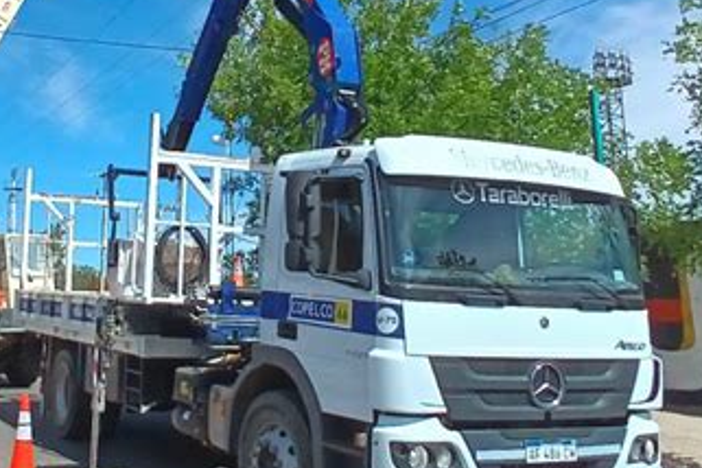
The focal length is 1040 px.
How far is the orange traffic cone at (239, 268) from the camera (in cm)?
999.6
